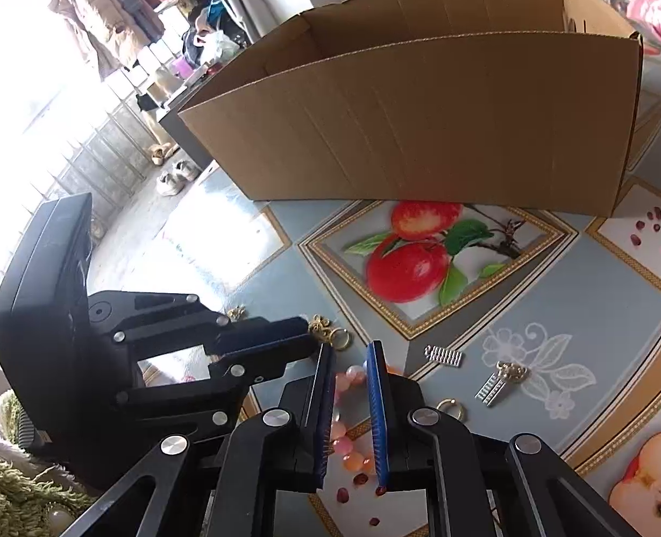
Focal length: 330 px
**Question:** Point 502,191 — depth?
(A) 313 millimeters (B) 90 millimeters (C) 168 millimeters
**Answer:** (C)

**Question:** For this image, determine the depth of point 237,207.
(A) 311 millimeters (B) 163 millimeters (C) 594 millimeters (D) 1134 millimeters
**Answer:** (A)

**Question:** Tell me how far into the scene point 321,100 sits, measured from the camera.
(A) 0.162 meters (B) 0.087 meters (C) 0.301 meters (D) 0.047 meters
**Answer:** (A)

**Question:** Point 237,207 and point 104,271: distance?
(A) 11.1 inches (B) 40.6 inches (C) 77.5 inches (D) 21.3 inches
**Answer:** (C)

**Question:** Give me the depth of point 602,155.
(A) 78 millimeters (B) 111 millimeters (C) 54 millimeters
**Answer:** (B)

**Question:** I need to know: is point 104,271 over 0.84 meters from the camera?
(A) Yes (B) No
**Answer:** (A)

